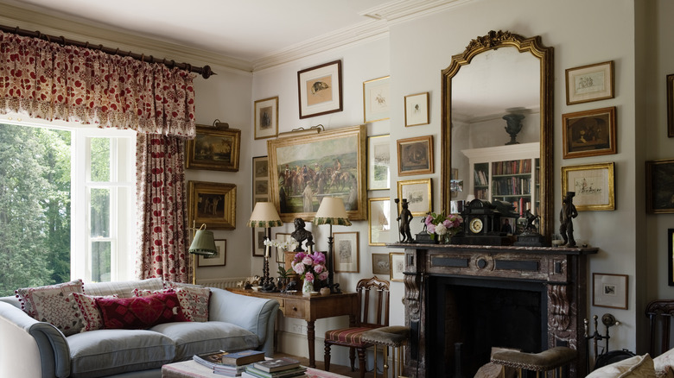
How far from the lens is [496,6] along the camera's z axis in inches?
184

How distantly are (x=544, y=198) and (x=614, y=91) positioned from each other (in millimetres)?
851

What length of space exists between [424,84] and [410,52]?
1.09 ft

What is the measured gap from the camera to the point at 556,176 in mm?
4289

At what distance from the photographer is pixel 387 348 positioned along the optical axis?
478 cm

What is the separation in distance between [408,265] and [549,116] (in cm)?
157

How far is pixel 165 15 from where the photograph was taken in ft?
18.4

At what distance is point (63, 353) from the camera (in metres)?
3.99

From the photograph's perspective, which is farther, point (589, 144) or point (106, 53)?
point (106, 53)

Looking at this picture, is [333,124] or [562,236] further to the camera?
[333,124]

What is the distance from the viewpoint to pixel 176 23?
5.82m

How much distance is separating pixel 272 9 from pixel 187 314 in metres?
2.80

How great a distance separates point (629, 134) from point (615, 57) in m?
0.53

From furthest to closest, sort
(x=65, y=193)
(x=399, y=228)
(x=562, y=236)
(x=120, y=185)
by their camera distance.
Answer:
(x=65, y=193) → (x=120, y=185) → (x=399, y=228) → (x=562, y=236)

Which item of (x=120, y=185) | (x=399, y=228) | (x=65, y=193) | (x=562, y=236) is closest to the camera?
(x=562, y=236)

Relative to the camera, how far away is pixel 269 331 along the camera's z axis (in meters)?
5.16

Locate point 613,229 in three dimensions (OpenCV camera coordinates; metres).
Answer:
(1.83, 0.27, 4.00)

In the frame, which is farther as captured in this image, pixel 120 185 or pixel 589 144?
pixel 120 185

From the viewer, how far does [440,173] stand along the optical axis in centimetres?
496

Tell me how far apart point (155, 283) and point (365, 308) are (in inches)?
77.5

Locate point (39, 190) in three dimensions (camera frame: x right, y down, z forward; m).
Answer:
(-3.95, 0.02, 8.02)

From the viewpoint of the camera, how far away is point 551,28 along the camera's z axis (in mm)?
4363

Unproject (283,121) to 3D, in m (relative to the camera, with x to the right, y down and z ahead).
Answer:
(-0.60, -0.76, 6.82)
